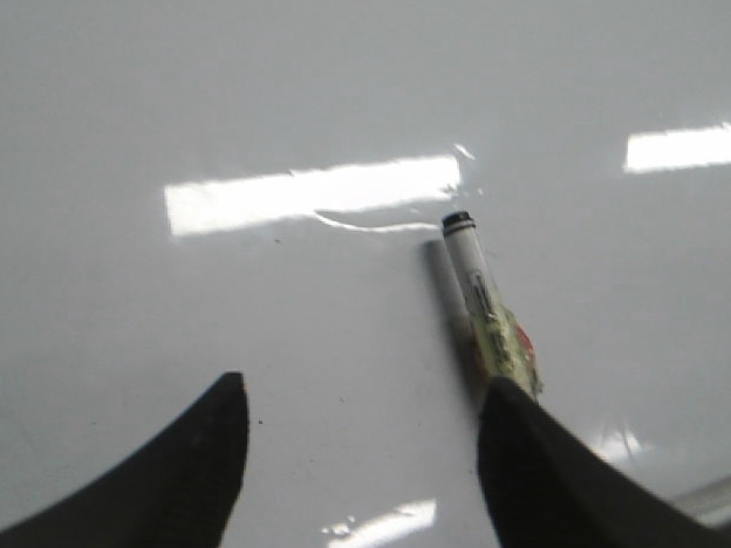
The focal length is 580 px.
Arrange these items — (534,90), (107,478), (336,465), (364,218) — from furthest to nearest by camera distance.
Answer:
(534,90)
(364,218)
(336,465)
(107,478)

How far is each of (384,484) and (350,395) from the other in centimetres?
3.6

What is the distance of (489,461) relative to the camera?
0.359 feet

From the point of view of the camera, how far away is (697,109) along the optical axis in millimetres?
358

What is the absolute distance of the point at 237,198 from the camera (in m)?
0.238

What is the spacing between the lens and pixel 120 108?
23.0 centimetres

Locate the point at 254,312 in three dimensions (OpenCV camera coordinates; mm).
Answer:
(-43, 15, 228)

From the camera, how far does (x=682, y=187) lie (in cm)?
33.4

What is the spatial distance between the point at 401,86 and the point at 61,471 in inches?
8.43

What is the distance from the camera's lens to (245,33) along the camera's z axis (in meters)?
0.258

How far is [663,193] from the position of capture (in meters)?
0.327

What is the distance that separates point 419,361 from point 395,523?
63mm

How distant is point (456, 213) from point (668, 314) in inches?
5.27

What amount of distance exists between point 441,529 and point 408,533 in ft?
0.047

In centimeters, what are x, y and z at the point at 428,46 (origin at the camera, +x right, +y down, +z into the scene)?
(3.2, -11.7, 29.4)

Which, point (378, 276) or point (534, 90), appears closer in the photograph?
point (378, 276)

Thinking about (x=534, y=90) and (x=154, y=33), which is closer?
(x=154, y=33)

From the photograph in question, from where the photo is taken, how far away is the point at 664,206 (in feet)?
1.064

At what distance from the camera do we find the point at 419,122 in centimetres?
27.9

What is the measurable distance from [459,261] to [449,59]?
0.114 m

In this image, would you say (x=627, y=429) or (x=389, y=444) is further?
(x=627, y=429)

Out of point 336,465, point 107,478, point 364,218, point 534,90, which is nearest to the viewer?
point 107,478

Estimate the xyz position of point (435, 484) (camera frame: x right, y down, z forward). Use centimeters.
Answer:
(2.8, 8.4, 23.6)
